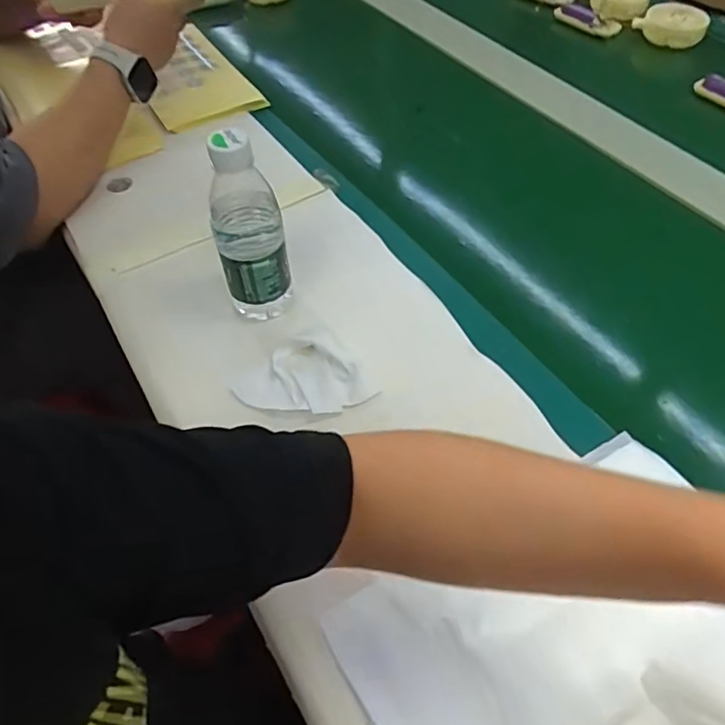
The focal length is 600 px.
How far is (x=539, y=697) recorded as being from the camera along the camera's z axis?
0.334 m

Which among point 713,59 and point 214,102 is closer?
point 214,102

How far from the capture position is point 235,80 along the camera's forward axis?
83.6cm

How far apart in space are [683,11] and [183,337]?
2.863 ft

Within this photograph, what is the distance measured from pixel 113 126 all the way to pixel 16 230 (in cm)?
16.8

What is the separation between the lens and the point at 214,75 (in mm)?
843

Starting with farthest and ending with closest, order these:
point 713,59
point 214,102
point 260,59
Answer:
1. point 260,59
2. point 713,59
3. point 214,102

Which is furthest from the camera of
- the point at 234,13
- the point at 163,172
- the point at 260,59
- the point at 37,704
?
the point at 260,59

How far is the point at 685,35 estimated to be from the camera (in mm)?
890

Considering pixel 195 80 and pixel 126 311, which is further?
pixel 195 80

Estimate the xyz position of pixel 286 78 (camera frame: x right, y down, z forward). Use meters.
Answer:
(-0.209, -0.775, 1.638)

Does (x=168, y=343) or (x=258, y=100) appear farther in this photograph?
(x=258, y=100)

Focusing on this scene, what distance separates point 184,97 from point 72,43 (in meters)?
0.249

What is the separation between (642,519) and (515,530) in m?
0.050

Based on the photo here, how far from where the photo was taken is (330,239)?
2.037 ft

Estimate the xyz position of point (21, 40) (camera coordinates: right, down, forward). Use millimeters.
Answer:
(-516, -486, 907)

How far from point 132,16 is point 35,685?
0.752m

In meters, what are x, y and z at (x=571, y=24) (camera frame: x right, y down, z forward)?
(0.328, -0.529, 0.939)

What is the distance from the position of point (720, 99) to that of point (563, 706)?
32.37 inches

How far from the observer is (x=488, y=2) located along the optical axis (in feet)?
3.891

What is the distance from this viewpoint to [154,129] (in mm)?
763

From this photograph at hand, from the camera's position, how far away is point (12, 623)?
328 mm

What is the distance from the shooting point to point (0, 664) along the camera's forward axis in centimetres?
32.8
